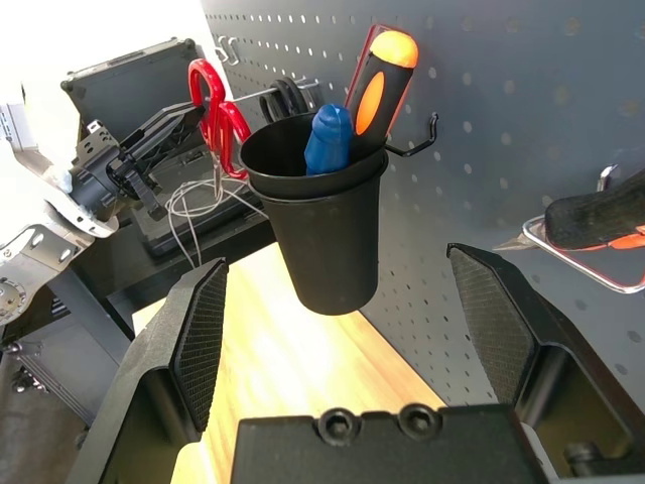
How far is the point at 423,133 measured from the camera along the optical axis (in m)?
0.26

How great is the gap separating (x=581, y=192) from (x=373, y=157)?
0.10 metres

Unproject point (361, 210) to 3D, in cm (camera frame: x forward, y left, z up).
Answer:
(24.6, -2.7, 1.9)

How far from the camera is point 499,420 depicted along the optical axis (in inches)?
2.44

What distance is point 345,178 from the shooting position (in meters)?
0.23

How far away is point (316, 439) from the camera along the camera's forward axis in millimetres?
61

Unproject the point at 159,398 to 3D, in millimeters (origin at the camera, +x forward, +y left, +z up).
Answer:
(83, 33, -33)

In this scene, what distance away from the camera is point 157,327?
0.09m

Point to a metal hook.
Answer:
(247, 97)

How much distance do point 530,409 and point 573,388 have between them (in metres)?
0.01

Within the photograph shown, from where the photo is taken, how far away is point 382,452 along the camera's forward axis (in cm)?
5.9

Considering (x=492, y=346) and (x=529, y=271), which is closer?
(x=492, y=346)

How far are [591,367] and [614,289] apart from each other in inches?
5.35

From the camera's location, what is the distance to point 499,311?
9.6 cm

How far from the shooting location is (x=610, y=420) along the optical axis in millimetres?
66

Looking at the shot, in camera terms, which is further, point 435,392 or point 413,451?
point 435,392

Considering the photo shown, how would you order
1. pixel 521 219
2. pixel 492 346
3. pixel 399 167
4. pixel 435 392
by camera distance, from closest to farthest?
pixel 492 346, pixel 521 219, pixel 399 167, pixel 435 392
